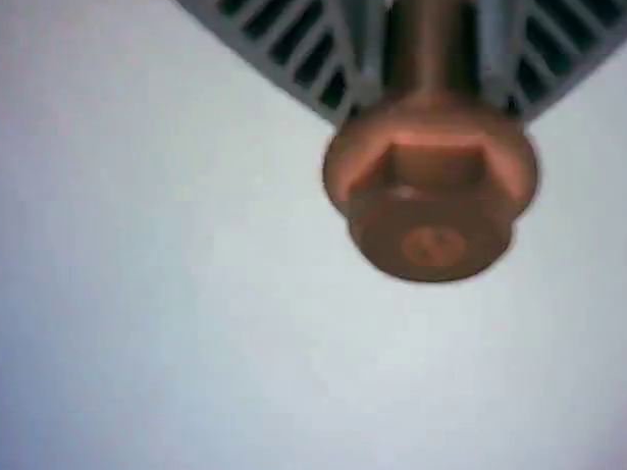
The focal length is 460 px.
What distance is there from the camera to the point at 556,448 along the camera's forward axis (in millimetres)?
248

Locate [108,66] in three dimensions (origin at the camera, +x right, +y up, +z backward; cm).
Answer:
(-13.1, 10.7, -29.2)

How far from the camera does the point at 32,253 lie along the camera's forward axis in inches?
12.71

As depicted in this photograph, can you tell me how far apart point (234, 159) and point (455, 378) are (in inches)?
7.03

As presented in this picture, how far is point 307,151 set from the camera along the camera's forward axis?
0.885 ft

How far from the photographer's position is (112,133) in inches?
11.66

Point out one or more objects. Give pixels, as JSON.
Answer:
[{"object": "copper bolt", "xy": [431, 193]}]

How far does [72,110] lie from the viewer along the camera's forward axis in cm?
30.2

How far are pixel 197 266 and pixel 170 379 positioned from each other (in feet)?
0.256

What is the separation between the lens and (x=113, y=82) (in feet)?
0.957

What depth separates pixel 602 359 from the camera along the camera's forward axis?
24.1 cm

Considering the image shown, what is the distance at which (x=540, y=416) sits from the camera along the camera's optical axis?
0.250m

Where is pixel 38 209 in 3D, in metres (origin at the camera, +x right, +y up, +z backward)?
(-0.190, 0.018, -0.317)

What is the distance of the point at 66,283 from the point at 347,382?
203mm

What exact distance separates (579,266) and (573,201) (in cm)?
3.3
